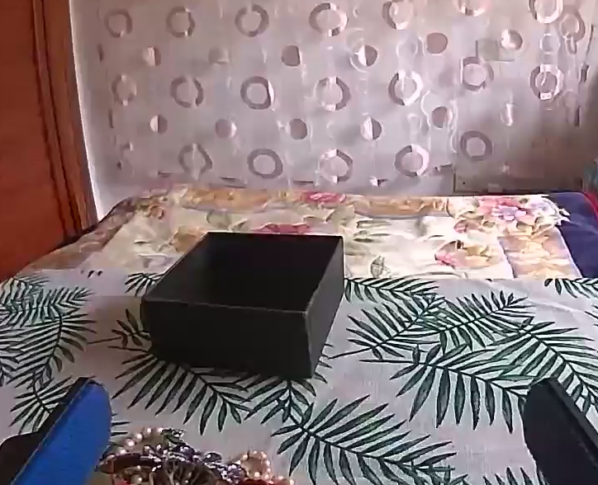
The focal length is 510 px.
Operator: 100 centimetres: is point <303, 115> farther than that from the camera? (Y/N)
Robot: Y.
Operator: 140 centimetres: is point <94, 17> farther than that from the camera? (Y/N)
Robot: Y.
Operator: 300 centimetres: is point <216, 49> farther than that from the camera? (Y/N)
Robot: N.
Operator: 90 centimetres: is point <28, 119> farther than that from the camera? (Y/N)
Robot: Y.
Operator: 13 centimetres: is point <250, 441> farther than that from the camera? (Y/N)
Robot: Y.
Operator: 92 centimetres: is point <124, 241> farther than that from the camera? (Y/N)
Robot: Y.
